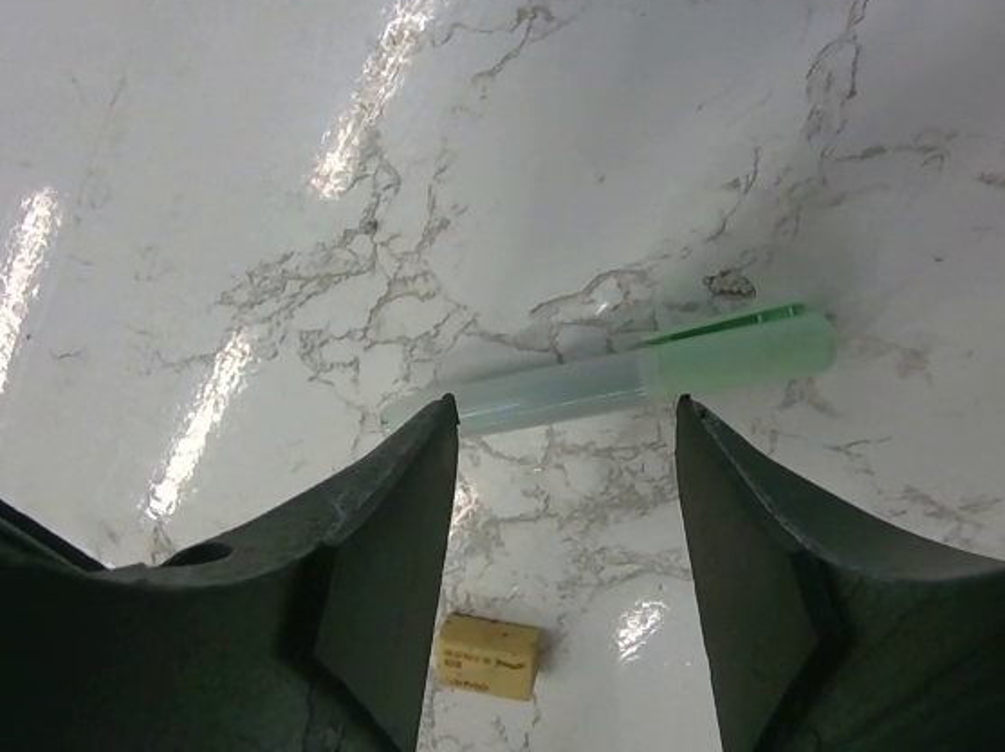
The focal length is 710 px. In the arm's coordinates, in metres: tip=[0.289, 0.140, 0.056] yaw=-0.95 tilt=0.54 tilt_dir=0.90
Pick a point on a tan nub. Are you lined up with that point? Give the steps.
Tan nub: pixel (489, 657)
Going straight down, the gripper lands at: (593, 340)
Gap right in the picture ~ -0.033 m
Gap up in the picture ~ -0.109 m
Picture right, in the arm's axes = (cos(yaw), sin(yaw)) = (cos(-0.95), sin(-0.95)) = (0.582, -0.813)
Picture up, in the arm's axes = (-sin(yaw), cos(yaw)) = (0.813, 0.582)
Move = gap right * picture right + gap up * picture up = -0.033 * (0.582, -0.813) + (-0.109) * (0.813, 0.582) = (-0.108, -0.037) m
Target = tip + move = (0.289, 0.140) + (-0.108, -0.037) = (0.181, 0.103) m
Distance to move = sqrt((-0.108)**2 + (-0.037)**2) = 0.114 m
Lined up (within 0.02 m)? 0.114 >= 0.02, so no
